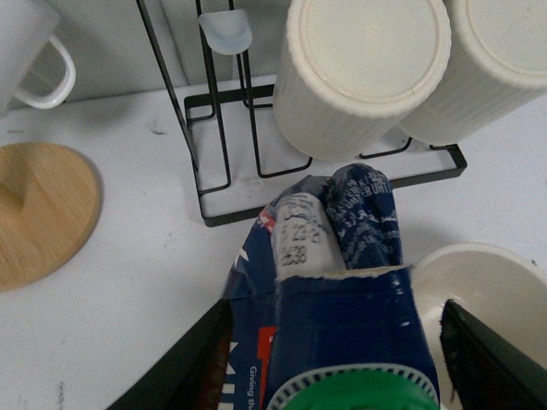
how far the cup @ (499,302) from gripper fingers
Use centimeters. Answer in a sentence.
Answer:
Right now, the cup @ (499,302) is 17.0 centimeters from the gripper tips.
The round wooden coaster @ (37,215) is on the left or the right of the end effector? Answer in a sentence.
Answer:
With respect to the fingers, the round wooden coaster @ (37,215) is located on the left.
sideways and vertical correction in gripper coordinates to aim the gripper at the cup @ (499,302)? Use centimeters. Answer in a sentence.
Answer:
The sideways and vertical offset from the gripper's axis to the cup @ (499,302) is 11.6 centimeters to the right and 8.3 centimeters down.
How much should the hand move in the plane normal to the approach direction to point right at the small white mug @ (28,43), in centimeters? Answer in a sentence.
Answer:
The in-plane displacement from the gripper axis to the small white mug @ (28,43) amounts to 14.7 centimeters to the left and 5.6 centimeters up.
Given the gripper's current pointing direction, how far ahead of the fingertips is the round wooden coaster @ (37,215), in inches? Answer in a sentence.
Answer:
To be level with the round wooden coaster @ (37,215), the gripper must still advance 6.3 inches.
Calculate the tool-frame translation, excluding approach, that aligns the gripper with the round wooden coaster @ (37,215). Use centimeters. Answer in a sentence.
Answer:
To line the gripper up with the round wooden coaster @ (37,215) in its own frame, it should move 19.9 centimeters to the left and 6.0 centimeters down.
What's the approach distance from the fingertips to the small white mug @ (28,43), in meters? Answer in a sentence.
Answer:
Along where the gripper points, the separation between its tips and the small white mug @ (28,43) is 0.134 meters.
